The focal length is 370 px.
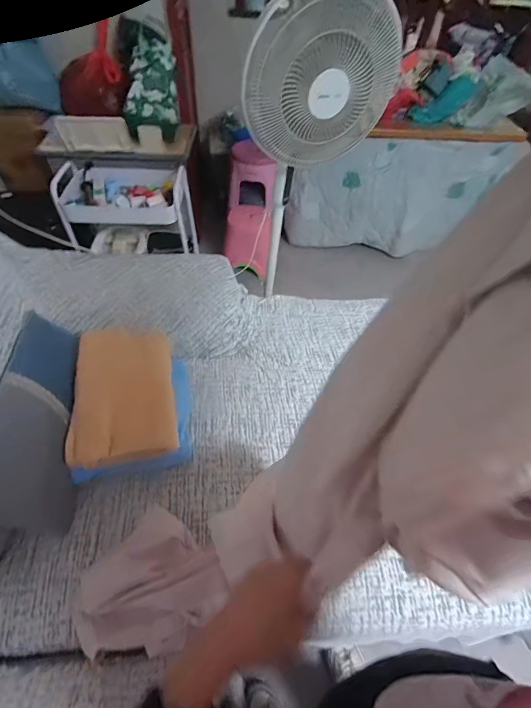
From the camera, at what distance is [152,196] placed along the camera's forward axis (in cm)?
136.8

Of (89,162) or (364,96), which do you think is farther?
(89,162)

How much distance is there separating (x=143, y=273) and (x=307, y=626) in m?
1.212

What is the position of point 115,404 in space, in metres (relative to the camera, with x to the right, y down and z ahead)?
(-0.372, 0.125, 0.910)

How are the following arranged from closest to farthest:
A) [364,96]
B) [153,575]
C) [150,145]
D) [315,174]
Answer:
[153,575] → [364,96] → [150,145] → [315,174]

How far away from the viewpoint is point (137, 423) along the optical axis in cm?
92.7

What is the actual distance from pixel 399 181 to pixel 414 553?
88.12 inches

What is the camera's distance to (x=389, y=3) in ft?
2.698

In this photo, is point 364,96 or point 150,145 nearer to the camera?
point 364,96

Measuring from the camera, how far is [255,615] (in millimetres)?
317

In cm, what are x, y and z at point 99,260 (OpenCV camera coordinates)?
(-62.8, -35.4, 138.5)

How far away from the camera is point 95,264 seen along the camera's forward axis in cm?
137.0

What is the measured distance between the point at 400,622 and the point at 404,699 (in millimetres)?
646

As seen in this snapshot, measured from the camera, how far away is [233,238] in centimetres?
227.4

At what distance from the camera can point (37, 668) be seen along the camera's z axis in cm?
77.4

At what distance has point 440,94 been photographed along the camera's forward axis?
6.426 ft

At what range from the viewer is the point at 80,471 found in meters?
0.892

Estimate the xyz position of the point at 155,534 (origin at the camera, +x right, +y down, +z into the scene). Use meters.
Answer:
(-0.252, 0.416, 0.841)

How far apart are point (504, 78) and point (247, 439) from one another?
2232 mm

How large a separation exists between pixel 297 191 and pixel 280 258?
0.468 metres

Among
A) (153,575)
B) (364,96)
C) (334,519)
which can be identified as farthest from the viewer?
(364,96)

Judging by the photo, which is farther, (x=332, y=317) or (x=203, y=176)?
(x=203, y=176)

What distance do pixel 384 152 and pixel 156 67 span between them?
1.219 m
